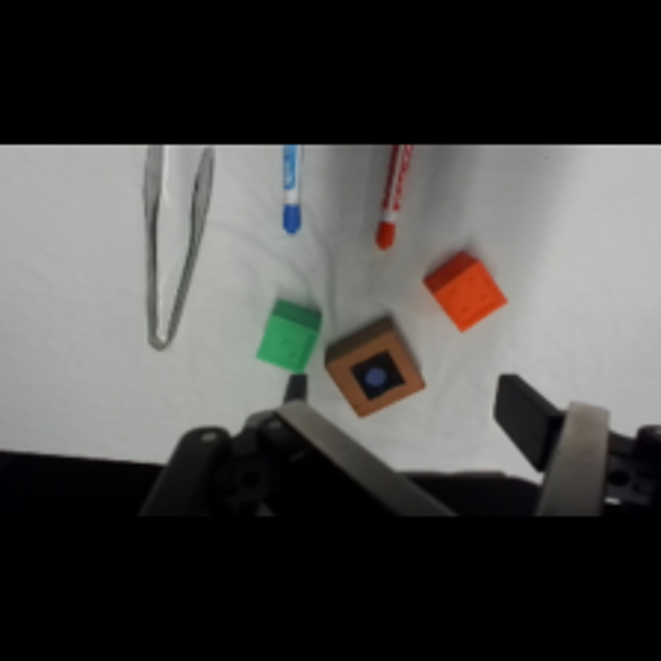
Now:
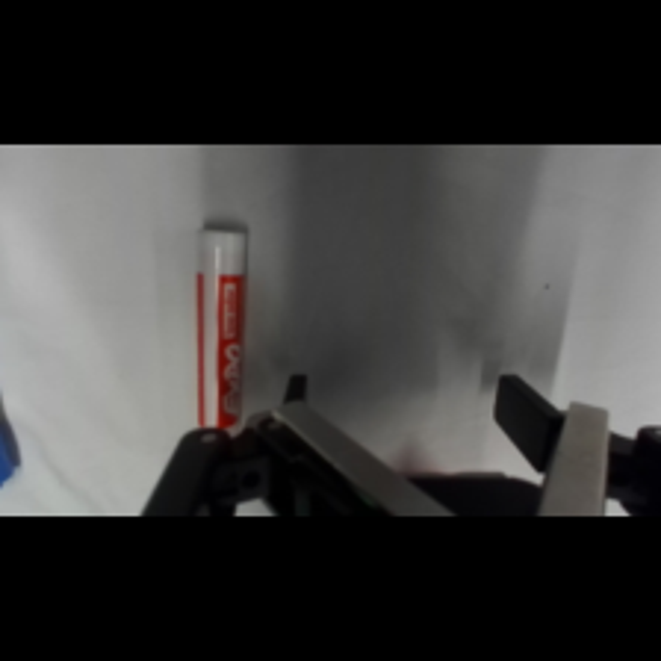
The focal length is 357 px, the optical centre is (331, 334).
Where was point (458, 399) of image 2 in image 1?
[490, 214]
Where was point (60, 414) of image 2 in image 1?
[320, 203]
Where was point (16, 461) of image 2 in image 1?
[299, 223]
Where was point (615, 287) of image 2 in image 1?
[571, 162]
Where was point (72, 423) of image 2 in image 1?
[323, 208]
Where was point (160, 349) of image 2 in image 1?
[366, 177]
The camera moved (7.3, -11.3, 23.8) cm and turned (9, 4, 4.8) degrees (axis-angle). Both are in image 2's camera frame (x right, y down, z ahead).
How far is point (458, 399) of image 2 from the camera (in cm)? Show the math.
Match in image 1: (490, 214)
Lens distortion: small
Without the rotation = (490, 214) rotated by (-9, -4, -4.8) degrees = (448, 265)
Shift in y = 265 - 399 = -134 px
Pixels from centre = 265 - 334 = -69 px
Depth = (focal length · move down - pixels from centre · move ahead) / shift = (357 · (-11.3) - (-69) · 23.8) / (-134) = (-4034.1 - (-1642.2)) / (-134) = -2391.9 / (-134) = 17.9 cm
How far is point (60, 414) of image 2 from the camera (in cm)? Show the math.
Match in image 1: (320, 203)
Lens distortion: small
Without the rotation = (320, 203) rotated by (-9, -4, -4.8) degrees = (288, 265)
Shift in x = 288 - 60 = 228 px
Pixels from centre = 288 - 331 = -43 px
Depth = (focal length · move right - pixels from centre · move ahead) / shift = (357 · 7.3 - (-43) · 23.8) / 228 = (2606.1 - (-1023.4)) / 228 = 3629.5 / 228 = 15.9 cm
